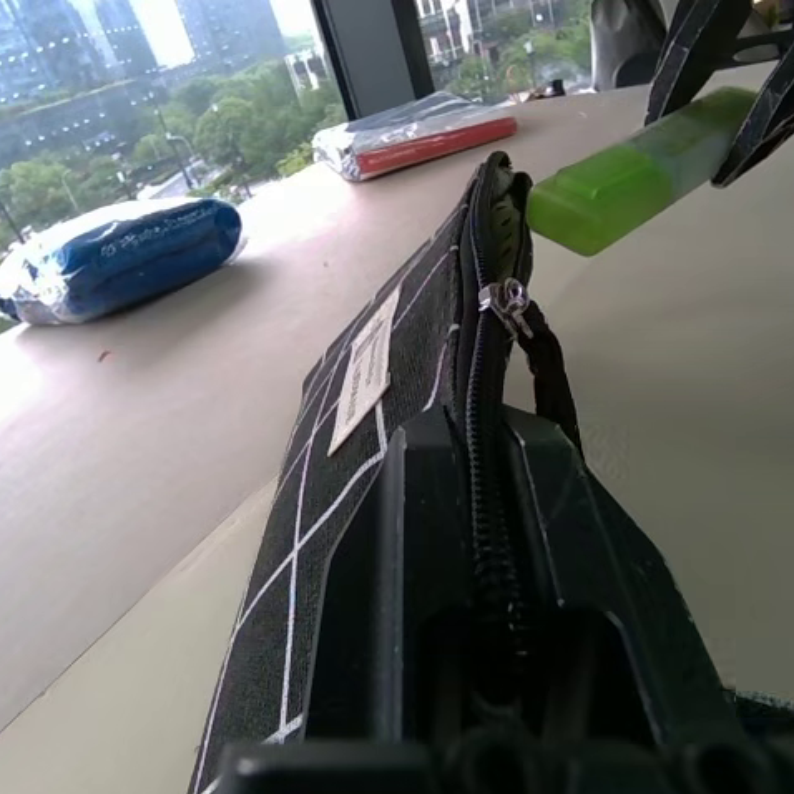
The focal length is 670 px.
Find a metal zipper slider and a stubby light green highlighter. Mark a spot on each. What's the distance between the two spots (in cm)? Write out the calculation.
Metal zipper slider: at (507, 299), depth: about 10.2 cm
Stubby light green highlighter: at (607, 195), depth: about 15.2 cm
Offset in the image plane: about 4.5 cm
Depth offset = 15.2 - 10.2 = 5.0 cm
Total distance = sqrt(offset in the image plane^2 + depth offset^2) = sqrt(4.5^2 + 5.0^2) = 6.7 cm
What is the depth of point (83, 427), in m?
0.364
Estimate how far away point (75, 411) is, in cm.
38.7
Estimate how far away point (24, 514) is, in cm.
30.6
